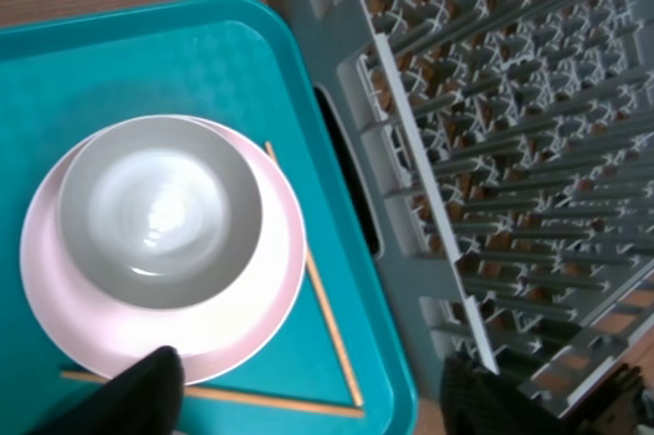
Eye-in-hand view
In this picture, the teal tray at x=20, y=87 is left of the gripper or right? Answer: left
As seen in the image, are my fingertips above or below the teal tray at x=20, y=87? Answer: below
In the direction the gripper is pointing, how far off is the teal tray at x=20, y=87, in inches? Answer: 7.9 in
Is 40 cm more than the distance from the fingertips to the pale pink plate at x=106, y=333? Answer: yes
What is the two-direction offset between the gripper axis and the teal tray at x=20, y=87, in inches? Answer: 7.4 in left and 1.5 in up
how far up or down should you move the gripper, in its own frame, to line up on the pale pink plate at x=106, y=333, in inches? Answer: 4.4 in down
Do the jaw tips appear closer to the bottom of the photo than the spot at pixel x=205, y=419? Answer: no
